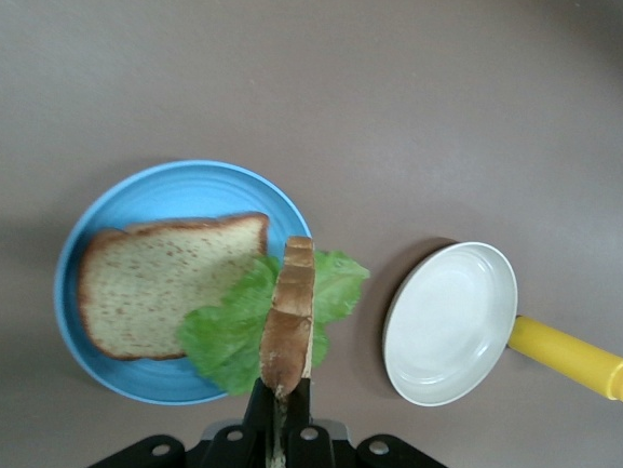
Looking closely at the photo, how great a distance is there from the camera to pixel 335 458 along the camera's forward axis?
0.110 m

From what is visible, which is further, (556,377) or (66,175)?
(556,377)

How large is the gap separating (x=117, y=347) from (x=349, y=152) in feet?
0.839

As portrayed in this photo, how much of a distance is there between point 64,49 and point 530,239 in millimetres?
541

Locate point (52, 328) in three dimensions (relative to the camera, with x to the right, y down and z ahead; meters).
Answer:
(-0.194, 0.070, 0.307)

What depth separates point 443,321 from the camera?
1.634 feet

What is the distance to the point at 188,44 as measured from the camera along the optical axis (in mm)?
309

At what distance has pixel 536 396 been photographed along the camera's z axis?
0.640 metres

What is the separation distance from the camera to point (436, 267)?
1.537ft

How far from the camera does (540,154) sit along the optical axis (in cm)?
51.8

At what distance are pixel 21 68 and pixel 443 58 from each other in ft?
1.174

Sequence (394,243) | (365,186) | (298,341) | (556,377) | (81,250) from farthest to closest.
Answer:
(556,377)
(394,243)
(365,186)
(81,250)
(298,341)

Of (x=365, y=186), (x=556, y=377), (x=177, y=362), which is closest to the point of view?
(x=177, y=362)

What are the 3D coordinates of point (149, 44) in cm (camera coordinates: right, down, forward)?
(-11.5, -13.4, 29.7)

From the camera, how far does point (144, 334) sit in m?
0.317

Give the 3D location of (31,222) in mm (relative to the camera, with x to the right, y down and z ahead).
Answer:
(-195, -8, 287)

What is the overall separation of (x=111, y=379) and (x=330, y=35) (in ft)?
1.084

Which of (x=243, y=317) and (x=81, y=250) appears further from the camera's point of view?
(x=243, y=317)

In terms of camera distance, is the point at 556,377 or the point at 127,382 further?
the point at 556,377

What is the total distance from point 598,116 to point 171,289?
1.891 ft

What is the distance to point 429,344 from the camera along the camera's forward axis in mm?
494

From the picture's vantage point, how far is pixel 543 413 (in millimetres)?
662

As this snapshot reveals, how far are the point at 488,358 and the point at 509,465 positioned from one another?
24.8 cm
